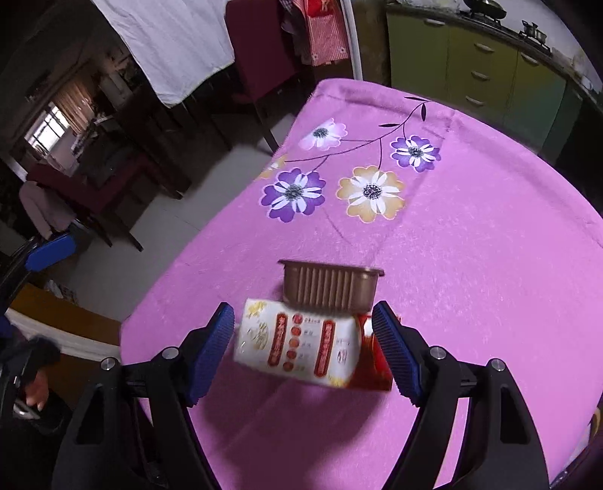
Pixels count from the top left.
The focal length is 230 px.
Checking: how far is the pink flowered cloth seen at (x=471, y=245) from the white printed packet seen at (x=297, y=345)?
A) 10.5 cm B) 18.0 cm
B
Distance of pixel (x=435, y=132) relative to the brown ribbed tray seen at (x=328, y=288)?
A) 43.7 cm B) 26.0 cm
B
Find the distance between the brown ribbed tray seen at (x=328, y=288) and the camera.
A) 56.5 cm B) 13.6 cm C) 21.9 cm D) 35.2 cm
B
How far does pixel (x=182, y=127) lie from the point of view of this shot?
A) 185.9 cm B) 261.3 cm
A
